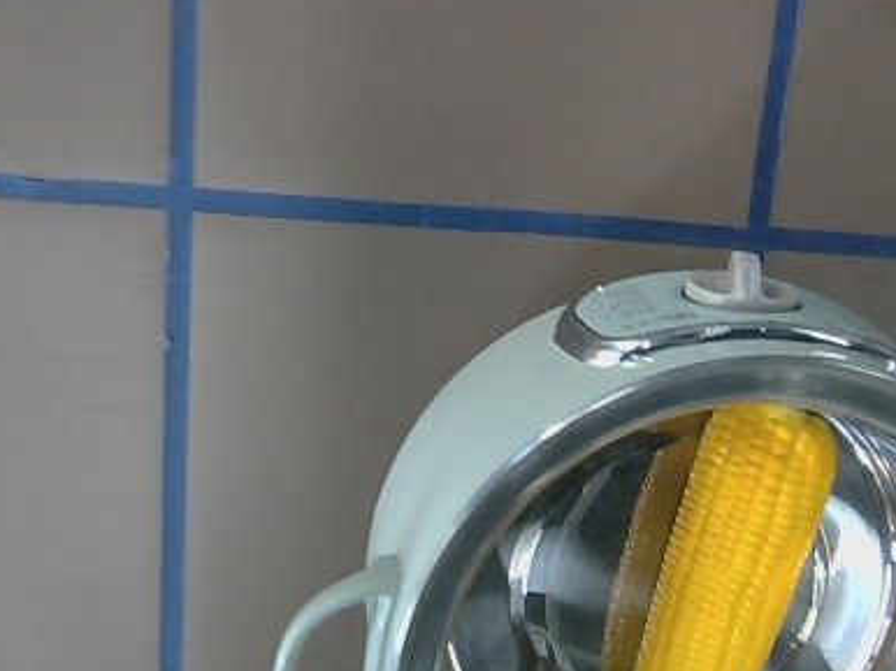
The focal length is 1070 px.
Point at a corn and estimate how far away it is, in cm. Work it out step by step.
Location: (762, 472)
Opposite edges: (653, 600), (774, 640)
Size in the image = sqrt((774 - 653)^2 + (640 - 600)^2) = 127 px
Real size ≈ 4.5 cm
Distance = focal length * real size / size in the image = 1070 * 4.5 / 127 = 37.9 cm
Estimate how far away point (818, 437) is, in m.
0.371
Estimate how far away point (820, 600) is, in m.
0.440
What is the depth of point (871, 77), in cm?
44.1
